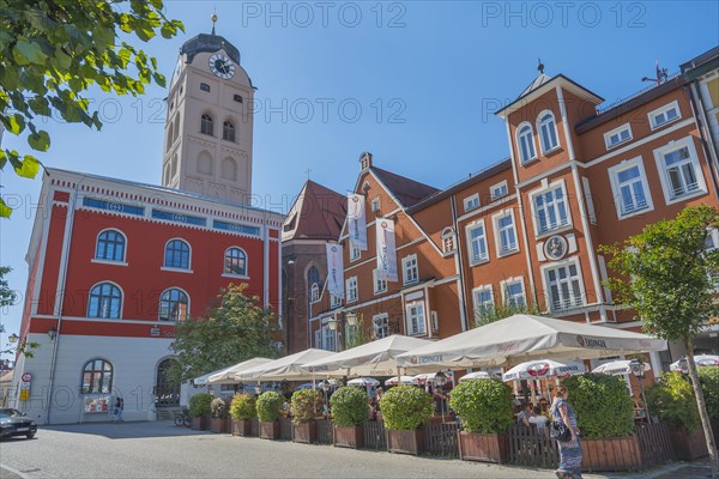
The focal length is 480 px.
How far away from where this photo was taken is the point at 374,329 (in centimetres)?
3069

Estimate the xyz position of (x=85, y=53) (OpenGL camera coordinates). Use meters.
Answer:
(-2.37, 1.62, -4.20)

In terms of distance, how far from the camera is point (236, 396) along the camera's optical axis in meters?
19.2

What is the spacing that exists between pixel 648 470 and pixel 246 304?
25.6 m

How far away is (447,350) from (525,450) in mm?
2509

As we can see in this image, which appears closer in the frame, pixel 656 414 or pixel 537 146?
pixel 656 414

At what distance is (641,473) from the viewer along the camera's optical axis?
8.45 metres

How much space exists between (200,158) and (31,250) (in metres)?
16.8

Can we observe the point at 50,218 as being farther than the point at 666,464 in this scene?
Yes

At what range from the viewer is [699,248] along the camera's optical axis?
9.26 meters

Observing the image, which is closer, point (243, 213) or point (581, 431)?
point (581, 431)

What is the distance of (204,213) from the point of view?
1426 inches

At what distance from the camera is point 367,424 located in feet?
44.3

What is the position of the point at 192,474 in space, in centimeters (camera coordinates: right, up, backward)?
(-339, -477, -982)

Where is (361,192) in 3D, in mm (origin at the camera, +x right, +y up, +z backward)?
(130, 3429, -35125)

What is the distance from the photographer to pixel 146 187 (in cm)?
3378

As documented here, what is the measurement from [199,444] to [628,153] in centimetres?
2000

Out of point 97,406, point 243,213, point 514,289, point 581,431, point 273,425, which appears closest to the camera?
point 581,431

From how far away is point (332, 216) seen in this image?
50.9 meters

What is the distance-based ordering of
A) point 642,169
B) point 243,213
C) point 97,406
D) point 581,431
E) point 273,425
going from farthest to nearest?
point 243,213
point 97,406
point 642,169
point 273,425
point 581,431

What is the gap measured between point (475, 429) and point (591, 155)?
16.0 meters

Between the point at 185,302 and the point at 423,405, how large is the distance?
2608 cm

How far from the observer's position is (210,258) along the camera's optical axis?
35.8 meters
